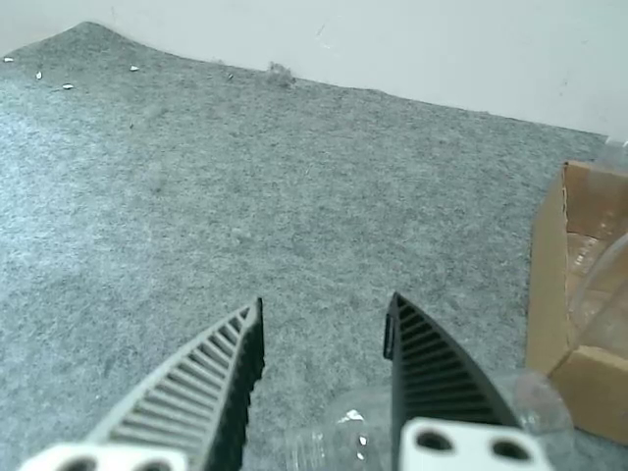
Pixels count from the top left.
### I need the depth offset of the spot at 130,249 relative to the spot at 90,324, please. Use centimeters.
4.4cm

### What's the spatial distance between the plain white wall at 443,40 and the spot at 195,273, in centimeters?
38.4cm

### depth from camera for the plain white wall at 443,40
Use centimeters.
49.7cm

### How far apart, point to point, are the spot at 90,324 and the spot at 130,249, in centimeters?
6.4cm

### Camera-to-spot at 195,273 range, in centimeters?
31.1cm

### Tell me if the spot at 21,165 is nearer to the camera than 20cm. (Y/N)
N

### So how far is the spot at 435,38 from the spot at 21,165, in centimeters?
43.6cm

